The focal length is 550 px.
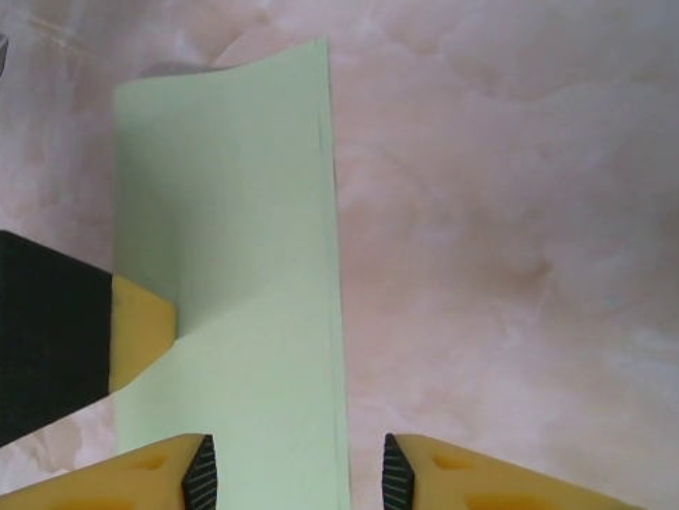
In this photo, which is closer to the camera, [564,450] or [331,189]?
[564,450]

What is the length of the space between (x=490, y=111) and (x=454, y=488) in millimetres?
110

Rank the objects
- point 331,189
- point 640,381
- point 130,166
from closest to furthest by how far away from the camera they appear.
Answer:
point 640,381
point 331,189
point 130,166

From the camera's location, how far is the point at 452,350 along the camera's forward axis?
15.4 centimetres

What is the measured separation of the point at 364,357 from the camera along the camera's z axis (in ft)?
0.55

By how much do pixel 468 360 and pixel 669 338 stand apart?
0.153 ft

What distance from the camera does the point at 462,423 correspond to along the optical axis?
0.15m

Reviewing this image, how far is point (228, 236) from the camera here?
0.20 m

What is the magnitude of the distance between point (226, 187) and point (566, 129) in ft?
0.38

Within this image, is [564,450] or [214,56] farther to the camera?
[214,56]

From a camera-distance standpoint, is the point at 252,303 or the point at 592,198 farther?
the point at 252,303

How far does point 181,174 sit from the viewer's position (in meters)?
0.21

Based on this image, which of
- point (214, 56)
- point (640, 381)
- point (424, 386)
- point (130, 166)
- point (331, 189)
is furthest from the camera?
point (130, 166)

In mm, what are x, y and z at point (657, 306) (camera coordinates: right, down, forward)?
(72, 12, 130)

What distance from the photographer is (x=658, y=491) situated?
128mm

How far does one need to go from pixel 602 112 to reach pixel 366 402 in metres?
0.10

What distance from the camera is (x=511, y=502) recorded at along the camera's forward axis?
0.237 feet

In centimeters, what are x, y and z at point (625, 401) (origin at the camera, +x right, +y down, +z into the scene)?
(6.6, 3.4, 13.2)

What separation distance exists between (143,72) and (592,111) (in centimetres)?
17.8

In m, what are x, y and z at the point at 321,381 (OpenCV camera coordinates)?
(-0.006, 0.040, 0.175)

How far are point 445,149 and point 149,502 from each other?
0.12 meters

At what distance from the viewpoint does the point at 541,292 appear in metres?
0.14

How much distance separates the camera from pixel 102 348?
0.16 m
